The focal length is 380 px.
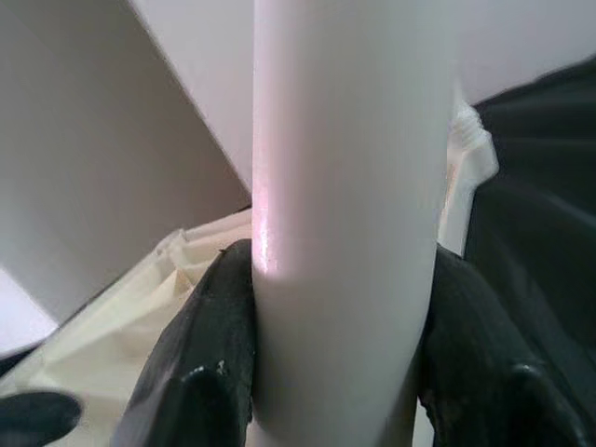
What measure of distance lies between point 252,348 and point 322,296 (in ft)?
0.058

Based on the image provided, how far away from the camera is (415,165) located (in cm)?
6.2

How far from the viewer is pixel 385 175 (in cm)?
6.0

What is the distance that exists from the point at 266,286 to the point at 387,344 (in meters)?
0.023

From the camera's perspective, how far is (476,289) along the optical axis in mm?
67

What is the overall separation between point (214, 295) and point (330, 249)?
2.3 centimetres

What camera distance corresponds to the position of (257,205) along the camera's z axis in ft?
0.228

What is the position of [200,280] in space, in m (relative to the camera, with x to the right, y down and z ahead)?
(-0.019, 0.012, 0.073)

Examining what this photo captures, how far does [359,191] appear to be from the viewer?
0.060 metres

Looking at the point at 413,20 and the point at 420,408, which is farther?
the point at 420,408

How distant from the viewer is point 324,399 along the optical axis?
6.7 centimetres

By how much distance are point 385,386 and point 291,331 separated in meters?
0.020

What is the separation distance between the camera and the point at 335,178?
2.38 inches

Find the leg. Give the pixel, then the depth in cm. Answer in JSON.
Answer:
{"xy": [345, 186], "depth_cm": 6.0}

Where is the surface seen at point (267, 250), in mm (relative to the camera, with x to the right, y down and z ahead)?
(-5, 6, 67)

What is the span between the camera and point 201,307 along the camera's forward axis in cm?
6.5
